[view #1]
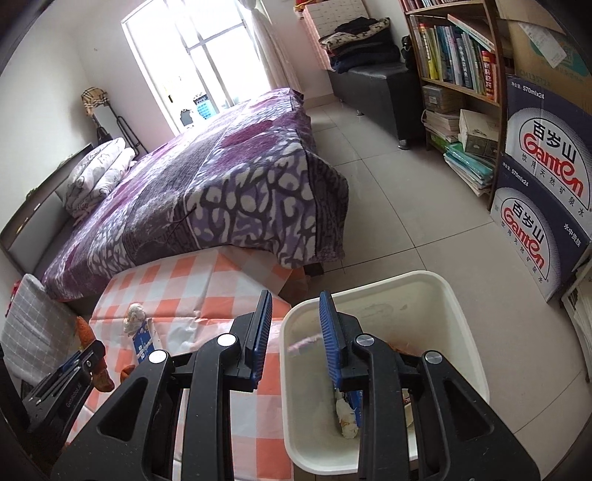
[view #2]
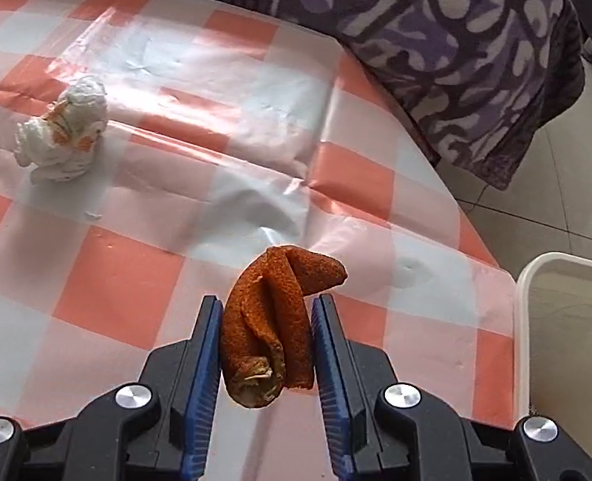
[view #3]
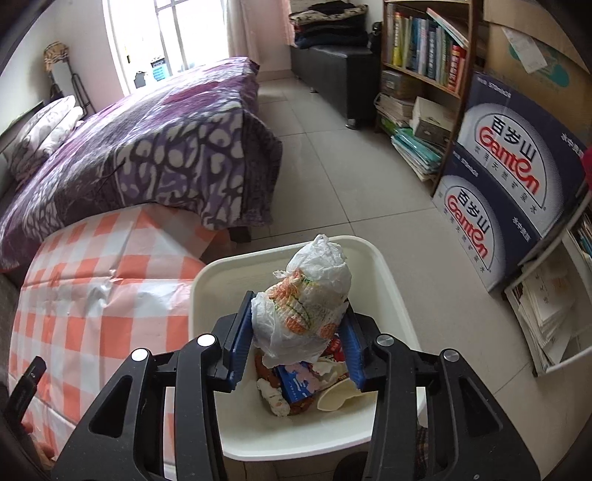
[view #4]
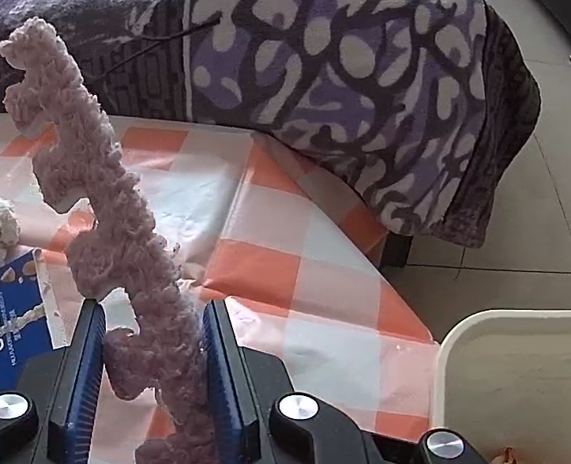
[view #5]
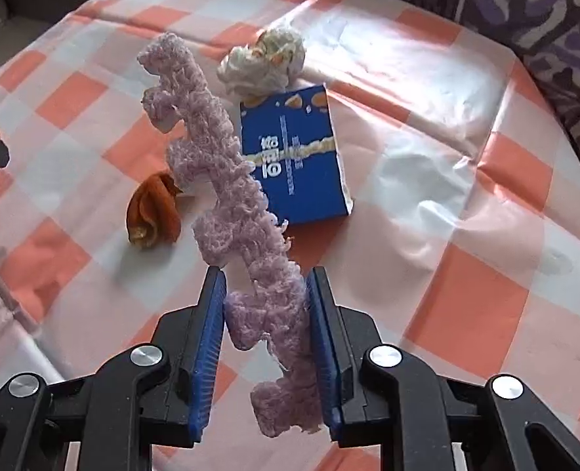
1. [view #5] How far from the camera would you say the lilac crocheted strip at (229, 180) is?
Estimated at 0.122 m.
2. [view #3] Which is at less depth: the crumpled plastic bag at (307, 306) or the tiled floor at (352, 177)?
That's the crumpled plastic bag.
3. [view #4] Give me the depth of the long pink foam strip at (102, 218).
It's 0.118 m away.
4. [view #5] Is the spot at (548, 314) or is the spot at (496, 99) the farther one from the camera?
The spot at (496, 99) lies farther out.
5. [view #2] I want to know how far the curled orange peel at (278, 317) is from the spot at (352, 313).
The distance is about 0.132 m.
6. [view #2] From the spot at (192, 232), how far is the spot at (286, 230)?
About 0.051 m, straight-line.
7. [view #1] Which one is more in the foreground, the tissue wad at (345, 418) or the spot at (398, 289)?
Looks like the spot at (398, 289).
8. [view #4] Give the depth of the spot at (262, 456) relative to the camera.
Close to 0.074 m.
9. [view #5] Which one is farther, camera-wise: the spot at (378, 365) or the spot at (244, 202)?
It would be the spot at (244, 202).
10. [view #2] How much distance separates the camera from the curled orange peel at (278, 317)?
Looks like 0.108 m.
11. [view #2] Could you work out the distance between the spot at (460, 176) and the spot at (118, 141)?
Somewhere around 0.537 m.
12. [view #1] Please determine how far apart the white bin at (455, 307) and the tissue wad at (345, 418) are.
Best guess: 0.289 m.
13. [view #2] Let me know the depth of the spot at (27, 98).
Estimated at 0.252 m.
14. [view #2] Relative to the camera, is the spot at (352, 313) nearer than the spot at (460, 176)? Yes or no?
Yes
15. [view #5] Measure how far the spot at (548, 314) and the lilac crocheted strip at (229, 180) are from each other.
Just about 0.180 m.
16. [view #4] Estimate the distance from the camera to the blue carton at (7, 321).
The blue carton at (7, 321) sits about 0.248 m away.
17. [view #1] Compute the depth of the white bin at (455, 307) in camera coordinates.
Maybe 0.214 m.
